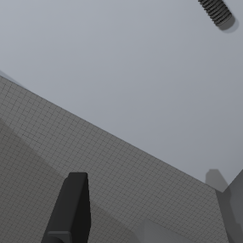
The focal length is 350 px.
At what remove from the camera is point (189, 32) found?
1.162ft

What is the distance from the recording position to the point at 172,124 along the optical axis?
0.404m

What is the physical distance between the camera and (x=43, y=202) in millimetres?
1432

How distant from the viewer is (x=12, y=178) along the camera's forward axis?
54.75 inches

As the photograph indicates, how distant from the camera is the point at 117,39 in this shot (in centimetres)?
36.4

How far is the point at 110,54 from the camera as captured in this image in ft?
1.222
